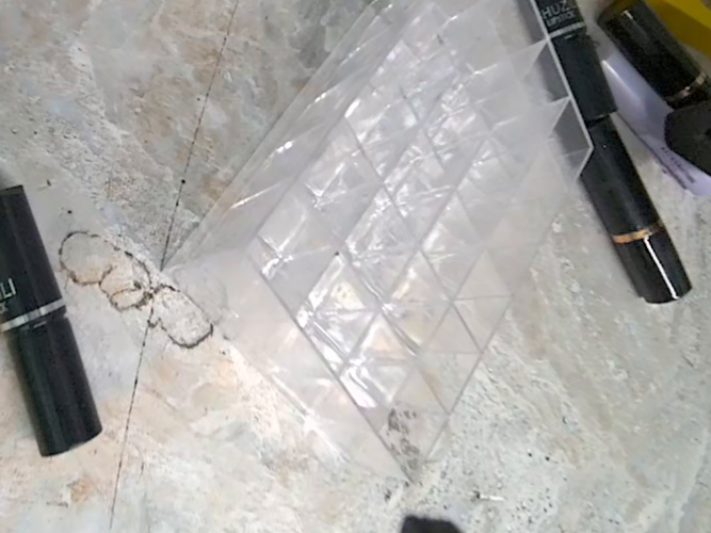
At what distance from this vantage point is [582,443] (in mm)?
341

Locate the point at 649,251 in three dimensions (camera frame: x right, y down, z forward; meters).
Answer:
(0.119, -0.010, 0.352)

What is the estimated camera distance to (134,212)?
239mm

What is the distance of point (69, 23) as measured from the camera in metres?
0.230

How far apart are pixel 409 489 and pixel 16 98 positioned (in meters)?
0.195

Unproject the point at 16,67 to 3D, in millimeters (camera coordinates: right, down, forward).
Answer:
(-114, -62, 219)

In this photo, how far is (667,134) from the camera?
36.9 centimetres

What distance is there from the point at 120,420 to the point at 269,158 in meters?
0.102

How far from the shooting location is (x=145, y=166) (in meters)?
0.243

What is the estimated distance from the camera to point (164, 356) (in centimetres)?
24.3

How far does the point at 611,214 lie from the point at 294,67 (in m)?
0.158

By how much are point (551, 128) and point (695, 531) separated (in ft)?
0.563

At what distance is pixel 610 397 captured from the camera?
0.353m

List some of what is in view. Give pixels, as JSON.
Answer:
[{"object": "clear organizer", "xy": [384, 220]}]

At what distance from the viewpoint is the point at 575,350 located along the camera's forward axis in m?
0.345
